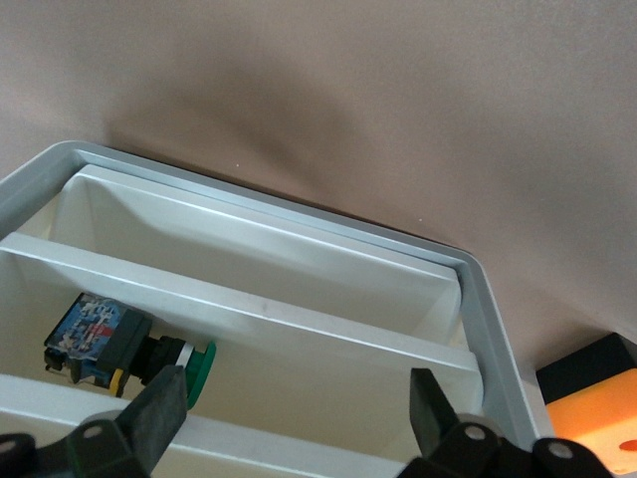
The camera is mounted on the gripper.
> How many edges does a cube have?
Twelve edges
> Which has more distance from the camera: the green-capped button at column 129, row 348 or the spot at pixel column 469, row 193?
spot at pixel column 469, row 193
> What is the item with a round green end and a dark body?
It looks like an electrical push-button switch.
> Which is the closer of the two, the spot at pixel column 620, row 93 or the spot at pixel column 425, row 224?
spot at pixel column 620, row 93
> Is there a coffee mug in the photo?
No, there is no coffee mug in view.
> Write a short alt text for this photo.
A robot gripper's black fingers reach towards a divided white plastic container holding a small electrical part.
